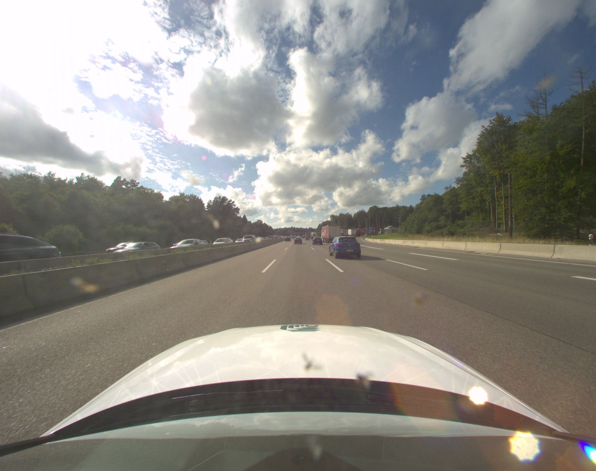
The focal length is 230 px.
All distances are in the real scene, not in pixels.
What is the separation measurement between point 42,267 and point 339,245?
1276 cm

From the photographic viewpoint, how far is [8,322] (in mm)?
4390

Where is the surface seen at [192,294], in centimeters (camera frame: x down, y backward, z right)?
(160, -636, -288)

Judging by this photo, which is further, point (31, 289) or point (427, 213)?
point (427, 213)

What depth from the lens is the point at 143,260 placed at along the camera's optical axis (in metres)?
9.12

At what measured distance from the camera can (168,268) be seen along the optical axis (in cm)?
1057

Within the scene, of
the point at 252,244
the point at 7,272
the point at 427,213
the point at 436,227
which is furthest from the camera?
the point at 427,213

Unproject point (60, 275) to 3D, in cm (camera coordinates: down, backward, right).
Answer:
(101, -591, -603)

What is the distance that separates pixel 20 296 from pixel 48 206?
5335 centimetres

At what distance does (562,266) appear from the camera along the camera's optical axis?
1037 centimetres

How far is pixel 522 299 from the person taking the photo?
5363mm

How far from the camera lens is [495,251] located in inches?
683

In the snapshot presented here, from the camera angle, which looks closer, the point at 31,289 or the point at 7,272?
the point at 31,289

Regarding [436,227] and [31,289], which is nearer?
[31,289]

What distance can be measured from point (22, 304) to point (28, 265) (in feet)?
6.85

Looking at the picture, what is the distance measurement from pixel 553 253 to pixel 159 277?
67.2 feet

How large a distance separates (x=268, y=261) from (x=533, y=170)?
43596mm

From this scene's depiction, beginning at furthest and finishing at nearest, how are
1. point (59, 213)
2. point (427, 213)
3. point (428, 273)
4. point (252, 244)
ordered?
point (427, 213), point (59, 213), point (252, 244), point (428, 273)

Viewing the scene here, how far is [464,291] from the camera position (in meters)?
6.31

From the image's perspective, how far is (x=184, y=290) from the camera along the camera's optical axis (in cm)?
683

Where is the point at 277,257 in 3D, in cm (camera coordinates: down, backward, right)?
(165, -1741, -154)

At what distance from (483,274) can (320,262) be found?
7.56 m

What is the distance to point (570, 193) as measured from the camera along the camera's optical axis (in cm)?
3090
